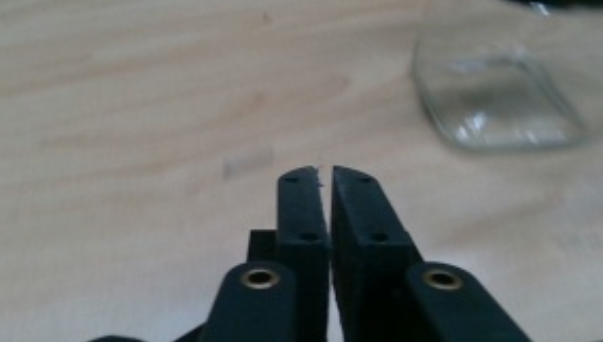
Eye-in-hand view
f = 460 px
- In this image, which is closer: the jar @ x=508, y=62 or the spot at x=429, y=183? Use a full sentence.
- Looking at the jar @ x=508, y=62 and the spot at x=429, y=183, the camera sits closer to the spot at x=429, y=183.
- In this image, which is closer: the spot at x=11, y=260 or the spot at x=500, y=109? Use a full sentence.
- Looking at the spot at x=11, y=260 and the spot at x=500, y=109, the camera sits closer to the spot at x=11, y=260.
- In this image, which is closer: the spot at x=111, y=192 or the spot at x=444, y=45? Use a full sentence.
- Looking at the spot at x=111, y=192 and the spot at x=444, y=45, the camera sits closer to the spot at x=111, y=192.
